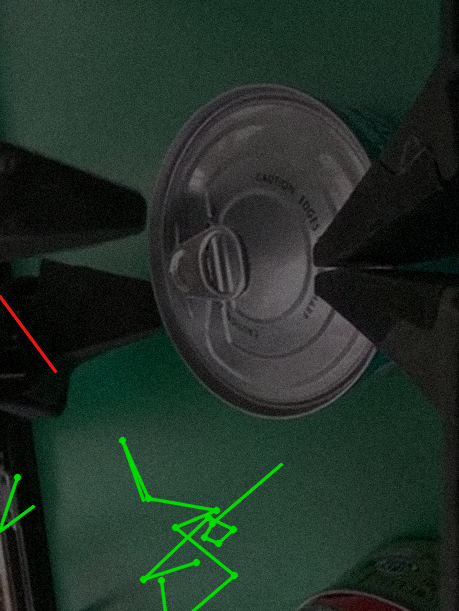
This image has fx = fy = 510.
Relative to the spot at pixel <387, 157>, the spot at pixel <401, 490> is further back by 3.0 inches.
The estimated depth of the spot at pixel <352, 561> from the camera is 6.6 inches.
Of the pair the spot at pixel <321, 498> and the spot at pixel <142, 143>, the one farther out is the spot at pixel <142, 143>.
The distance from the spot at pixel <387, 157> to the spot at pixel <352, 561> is 5.7 inches.
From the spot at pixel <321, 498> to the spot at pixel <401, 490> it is 1.3 inches.
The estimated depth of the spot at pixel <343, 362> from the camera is 4.8 inches.
